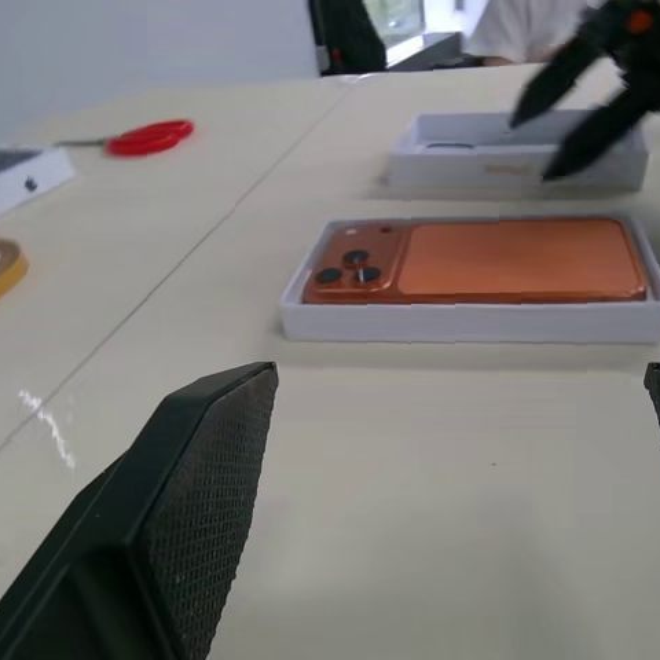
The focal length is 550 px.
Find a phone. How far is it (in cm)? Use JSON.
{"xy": [543, 260], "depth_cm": 26.3}
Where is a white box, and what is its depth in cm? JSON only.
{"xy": [635, 322], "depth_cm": 23.3}
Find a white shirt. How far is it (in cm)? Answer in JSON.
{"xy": [516, 30], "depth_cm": 109.2}
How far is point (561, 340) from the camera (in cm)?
24.4
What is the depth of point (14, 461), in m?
0.22
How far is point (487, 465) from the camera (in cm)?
19.1
